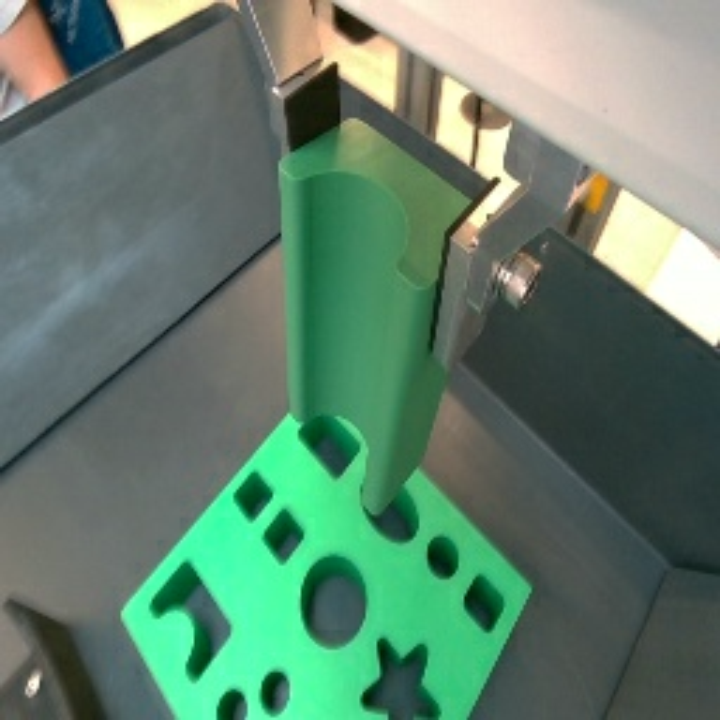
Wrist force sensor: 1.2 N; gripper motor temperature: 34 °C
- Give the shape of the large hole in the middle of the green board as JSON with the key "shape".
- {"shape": "round"}
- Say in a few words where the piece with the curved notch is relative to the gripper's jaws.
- Held between the jaws
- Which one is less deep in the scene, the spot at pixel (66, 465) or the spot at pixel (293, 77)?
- the spot at pixel (293, 77)
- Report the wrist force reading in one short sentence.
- The wrist force sensor reads 1.2 N.
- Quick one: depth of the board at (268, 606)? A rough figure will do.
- 34 cm
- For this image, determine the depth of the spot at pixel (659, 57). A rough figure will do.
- 6 cm
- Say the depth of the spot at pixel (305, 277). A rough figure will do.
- 16 cm
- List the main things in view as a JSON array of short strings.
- ["gripper jaws", "green notched block", "green board with cut-out holes", "dark grey bin"]
